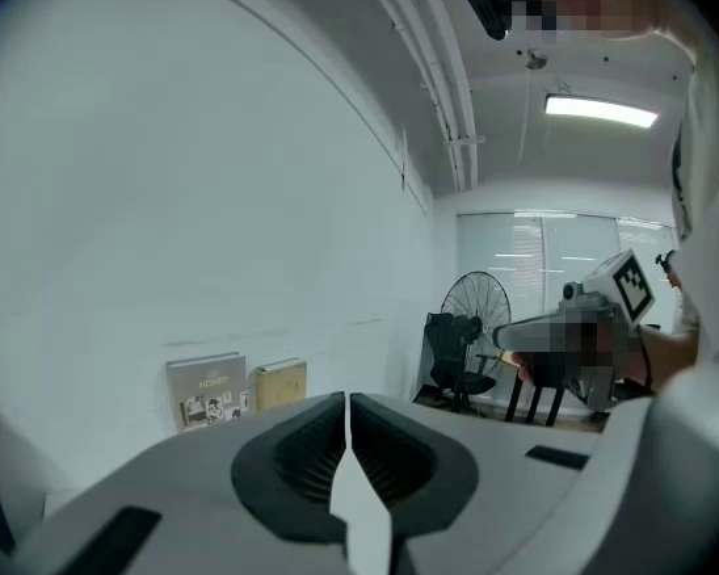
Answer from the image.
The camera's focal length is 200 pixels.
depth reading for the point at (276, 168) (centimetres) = 51.0
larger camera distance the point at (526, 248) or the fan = point at (526, 248)
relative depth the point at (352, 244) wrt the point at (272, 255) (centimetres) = 35.1
